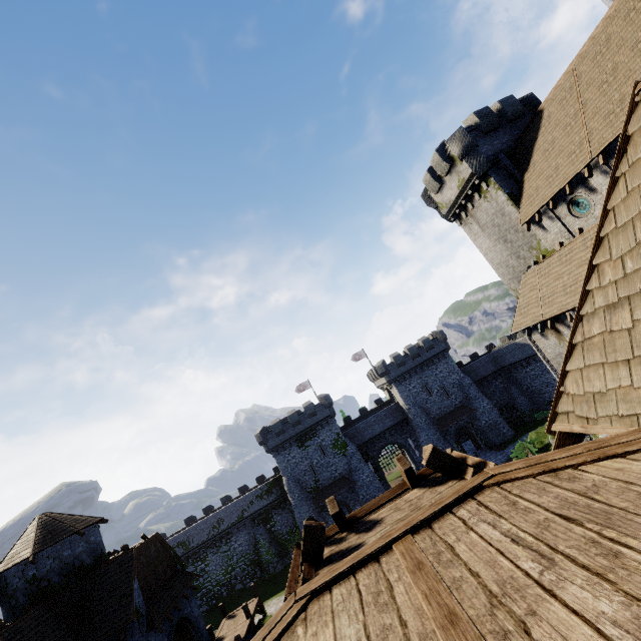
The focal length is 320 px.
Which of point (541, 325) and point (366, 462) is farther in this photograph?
point (366, 462)

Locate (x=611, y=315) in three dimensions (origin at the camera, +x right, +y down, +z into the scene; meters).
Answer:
(3.43, -0.05, 3.78)

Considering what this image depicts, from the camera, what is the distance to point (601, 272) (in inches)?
157

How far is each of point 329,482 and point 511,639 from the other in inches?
1825

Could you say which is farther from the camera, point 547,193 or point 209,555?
point 209,555

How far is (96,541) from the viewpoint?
22.5 metres

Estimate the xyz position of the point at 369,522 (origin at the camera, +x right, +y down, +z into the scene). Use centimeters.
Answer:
(70, 289, 459)

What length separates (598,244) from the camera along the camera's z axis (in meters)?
4.05

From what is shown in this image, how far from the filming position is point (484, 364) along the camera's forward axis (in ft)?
160

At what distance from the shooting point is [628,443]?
303 cm

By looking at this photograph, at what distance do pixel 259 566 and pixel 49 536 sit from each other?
103 ft

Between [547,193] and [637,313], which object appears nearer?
[637,313]

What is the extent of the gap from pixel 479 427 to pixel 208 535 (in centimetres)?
4056

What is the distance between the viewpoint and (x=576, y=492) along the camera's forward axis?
113 inches

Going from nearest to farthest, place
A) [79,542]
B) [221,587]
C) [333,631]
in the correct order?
[333,631] < [79,542] < [221,587]

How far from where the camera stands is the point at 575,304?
57.2 feet

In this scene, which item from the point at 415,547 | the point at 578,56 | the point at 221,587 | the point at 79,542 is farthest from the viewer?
the point at 221,587

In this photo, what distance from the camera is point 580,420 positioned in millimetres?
4145

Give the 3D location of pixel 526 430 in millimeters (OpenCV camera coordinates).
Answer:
(27875, 14853, 43406)

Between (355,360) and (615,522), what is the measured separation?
54802mm

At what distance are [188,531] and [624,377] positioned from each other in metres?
54.5

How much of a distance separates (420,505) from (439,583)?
1.63 metres

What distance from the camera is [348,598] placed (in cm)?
319
